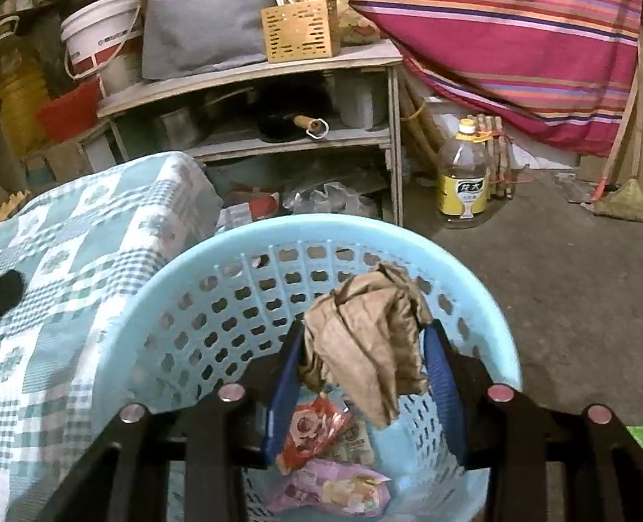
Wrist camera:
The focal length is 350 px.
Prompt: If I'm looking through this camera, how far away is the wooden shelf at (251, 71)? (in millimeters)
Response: 637 mm from the camera.

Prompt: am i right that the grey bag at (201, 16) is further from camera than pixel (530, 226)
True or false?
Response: false

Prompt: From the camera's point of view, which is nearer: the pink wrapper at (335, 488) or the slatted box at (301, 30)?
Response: That would be the pink wrapper.

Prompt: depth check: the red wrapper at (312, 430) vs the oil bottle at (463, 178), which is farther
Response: The oil bottle is deeper.

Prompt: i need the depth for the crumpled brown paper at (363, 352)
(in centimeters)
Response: Maybe 10.3 cm.

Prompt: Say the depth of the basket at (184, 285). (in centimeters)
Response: Looks like 24.9 cm.

